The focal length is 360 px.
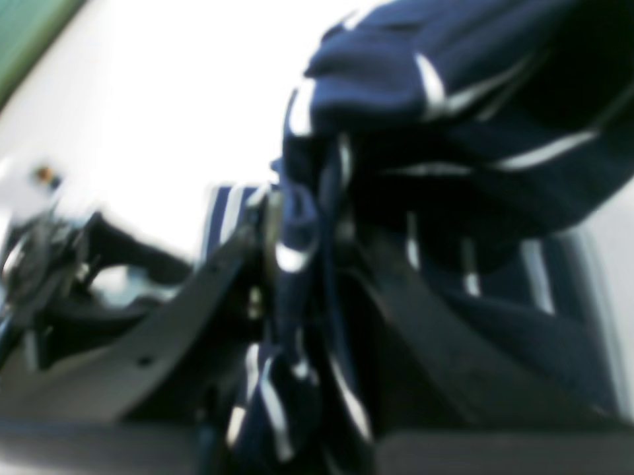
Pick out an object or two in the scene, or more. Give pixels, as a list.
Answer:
- t-shirt (473, 111)

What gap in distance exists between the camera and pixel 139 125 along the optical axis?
36.1cm

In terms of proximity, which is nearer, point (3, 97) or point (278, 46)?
point (278, 46)

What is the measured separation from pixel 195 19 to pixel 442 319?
42.9 centimetres

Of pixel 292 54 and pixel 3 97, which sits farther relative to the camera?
pixel 3 97

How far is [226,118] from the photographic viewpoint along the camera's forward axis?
1.064 ft

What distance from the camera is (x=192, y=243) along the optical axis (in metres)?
0.300

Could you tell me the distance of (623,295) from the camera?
0.195 meters

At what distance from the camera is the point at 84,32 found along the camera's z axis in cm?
44.9

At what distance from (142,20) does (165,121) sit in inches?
6.40

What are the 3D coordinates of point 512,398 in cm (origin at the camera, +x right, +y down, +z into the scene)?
(2.7, 2.2, 5.1)

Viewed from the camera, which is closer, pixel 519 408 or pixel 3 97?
pixel 519 408

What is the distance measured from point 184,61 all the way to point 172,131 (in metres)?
0.083

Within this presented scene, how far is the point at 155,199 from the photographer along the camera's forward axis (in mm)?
326

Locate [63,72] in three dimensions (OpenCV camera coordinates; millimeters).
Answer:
(-320, -207, 440)

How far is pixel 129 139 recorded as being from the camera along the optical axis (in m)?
0.361

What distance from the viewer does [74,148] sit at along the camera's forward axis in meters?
0.388

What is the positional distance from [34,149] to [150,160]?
193mm
